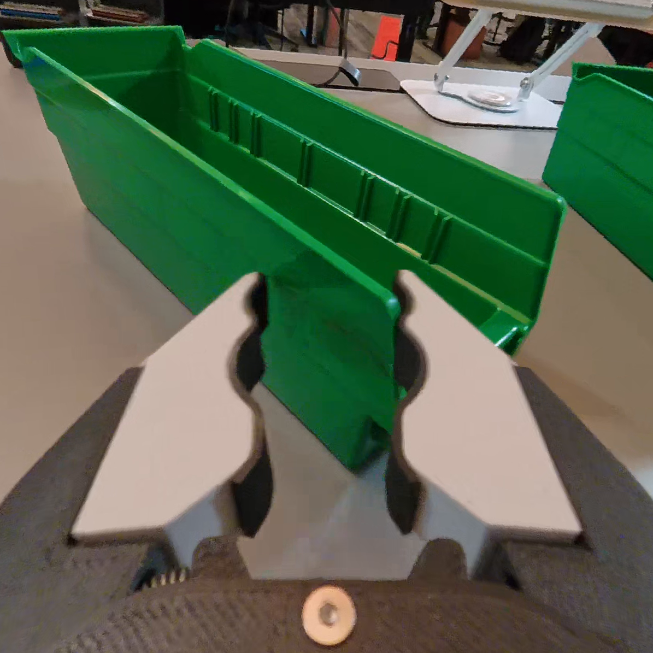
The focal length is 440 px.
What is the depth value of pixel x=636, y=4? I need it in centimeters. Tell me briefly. Seen from the camera, pixel x=636, y=4 lies at a depth of 44.8 cm.
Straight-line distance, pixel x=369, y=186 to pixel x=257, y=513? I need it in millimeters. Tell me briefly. In the real scene, pixel x=369, y=186 and pixel x=257, y=513 are separated by 185 mm, point to point.
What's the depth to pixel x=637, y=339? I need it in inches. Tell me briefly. In this image, the depth of pixel x=637, y=339 is roughly 10.6 in.
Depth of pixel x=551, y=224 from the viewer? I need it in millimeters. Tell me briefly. Relative to the camera, pixel x=551, y=224 sits at a depth of 174 mm.
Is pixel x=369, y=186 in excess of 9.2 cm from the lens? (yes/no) yes
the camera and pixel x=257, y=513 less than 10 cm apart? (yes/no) yes
